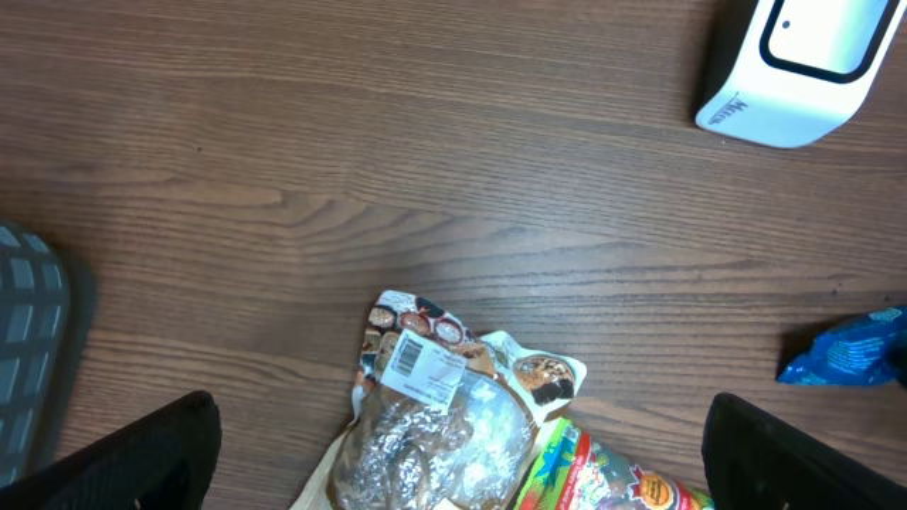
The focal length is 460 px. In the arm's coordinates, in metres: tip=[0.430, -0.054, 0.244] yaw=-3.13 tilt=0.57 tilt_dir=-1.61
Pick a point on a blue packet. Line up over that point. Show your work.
Blue packet: pixel (848, 360)
Spot straight below the gripper: (443, 341)
Offset right in the picture ≈ 0.286 m
Offset up in the picture ≈ -0.011 m
Picture right, in the arm's axes = (cos(yaw), sin(yaw)) = (cos(-3.13), sin(-3.13)) = (-1.000, -0.012)
Picture up, in the arm's axes = (-sin(yaw), cos(yaw)) = (0.012, -1.000)
Move = offset right × picture right + offset up × picture up = 0.286 × (-1.000, -0.012) + (-0.011) × (0.012, -1.000) = (-0.286, 0.008) m
Goal = tip + move = (0.430, -0.054) + (-0.286, 0.008) = (0.144, -0.046) m
Length of the move = √((-0.286)² + 0.008²) = 0.286 m
Lined up already (within 0.02 m)? 0.286 ≥ 0.02, so no
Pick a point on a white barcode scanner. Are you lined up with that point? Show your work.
White barcode scanner: pixel (795, 63)
Spot straight below the gripper: (443, 341)
Offset right in the picture ≈ 0.227 m
Offset up in the picture ≈ 0.184 m
Picture right, in the arm's axes = (cos(yaw), sin(yaw)) = (cos(-3.13), sin(-3.13)) = (-1.000, -0.012)
Picture up, in the arm's axes = (-sin(yaw), cos(yaw)) = (0.012, -1.000)
Move = offset right × picture right + offset up × picture up = 0.227 × (-1.000, -0.012) + 0.184 × (0.012, -1.000) = (-0.225, -0.187) m
Goal = tip + move = (0.430, -0.054) + (-0.225, -0.187) = (0.205, -0.241) m
Length of the move = √((-0.225)² + (-0.187)²) = 0.293 m
Lined up (within 0.02 m)? 0.293 ≥ 0.02, so no
